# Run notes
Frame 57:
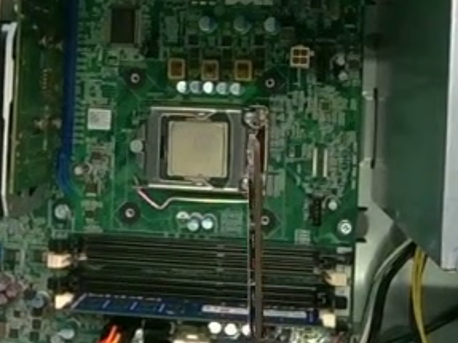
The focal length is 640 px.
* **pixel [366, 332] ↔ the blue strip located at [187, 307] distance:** 9.6cm
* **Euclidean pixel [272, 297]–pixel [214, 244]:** 4.2cm
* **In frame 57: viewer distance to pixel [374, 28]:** 34.1cm
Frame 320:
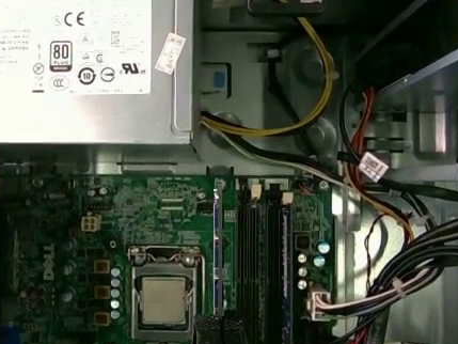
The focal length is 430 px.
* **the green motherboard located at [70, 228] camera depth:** 29.2cm
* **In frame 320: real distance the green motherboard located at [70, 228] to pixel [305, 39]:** 21.9cm
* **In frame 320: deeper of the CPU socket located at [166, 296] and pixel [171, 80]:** the CPU socket located at [166, 296]
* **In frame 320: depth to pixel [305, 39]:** 31.8cm
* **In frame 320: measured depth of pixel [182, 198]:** 30.0cm
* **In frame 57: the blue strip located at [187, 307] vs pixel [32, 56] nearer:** pixel [32, 56]
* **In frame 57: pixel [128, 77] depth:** 34.8cm
